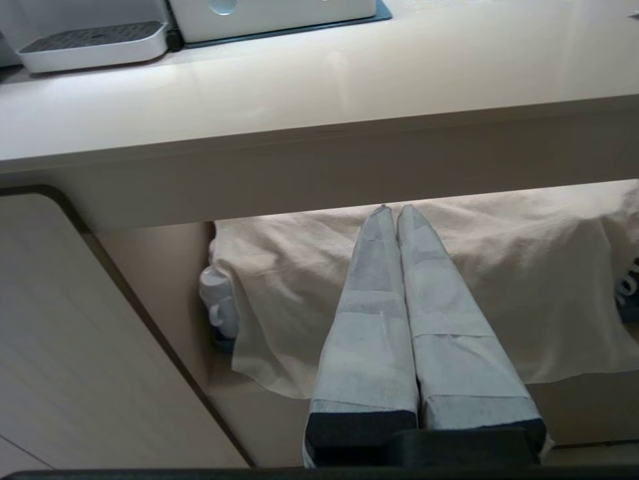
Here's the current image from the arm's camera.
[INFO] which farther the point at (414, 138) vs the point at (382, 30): the point at (382, 30)
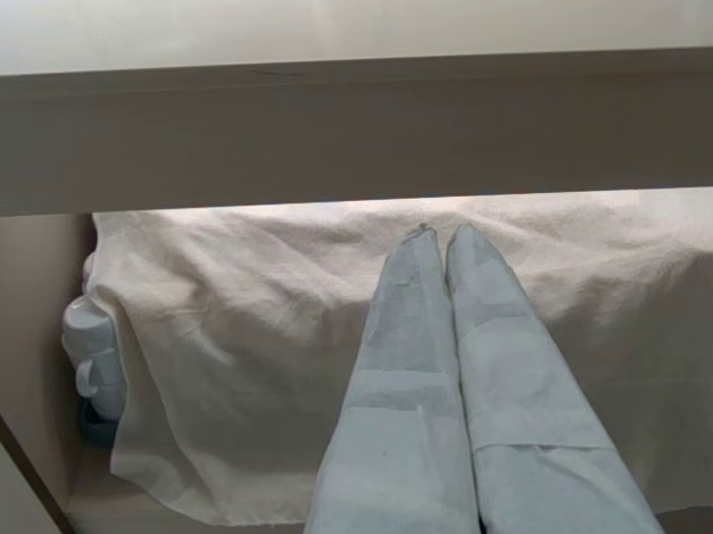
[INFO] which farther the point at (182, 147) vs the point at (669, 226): the point at (669, 226)
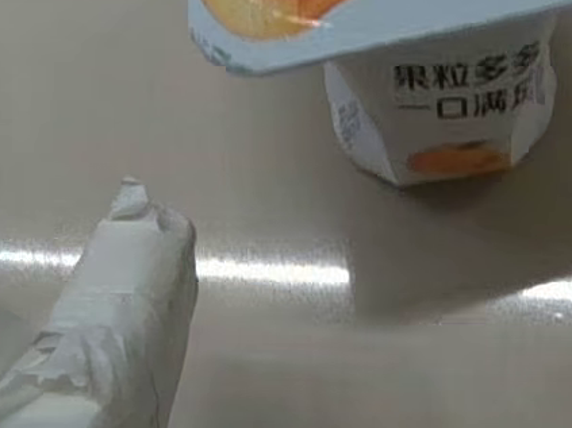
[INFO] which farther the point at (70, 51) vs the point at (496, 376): the point at (70, 51)
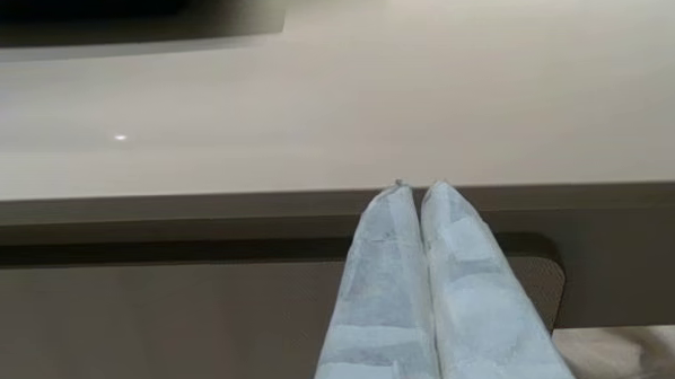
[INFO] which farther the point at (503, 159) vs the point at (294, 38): the point at (294, 38)
